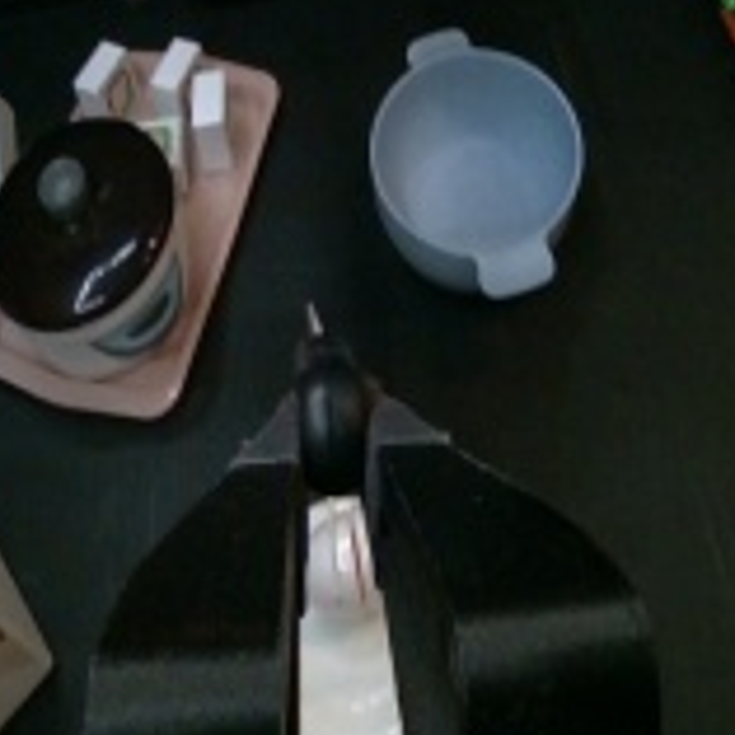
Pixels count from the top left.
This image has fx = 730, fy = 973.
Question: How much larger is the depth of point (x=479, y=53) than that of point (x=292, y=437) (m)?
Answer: roughly 0.336 m

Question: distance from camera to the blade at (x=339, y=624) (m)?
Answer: roughly 0.361 m

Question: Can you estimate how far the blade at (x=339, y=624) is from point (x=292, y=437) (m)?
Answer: roughly 0.255 m

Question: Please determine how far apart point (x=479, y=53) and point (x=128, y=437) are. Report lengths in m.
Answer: roughly 0.278 m

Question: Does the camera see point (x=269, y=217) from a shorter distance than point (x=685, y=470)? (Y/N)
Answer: N

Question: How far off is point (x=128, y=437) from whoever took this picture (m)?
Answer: roughly 0.419 m

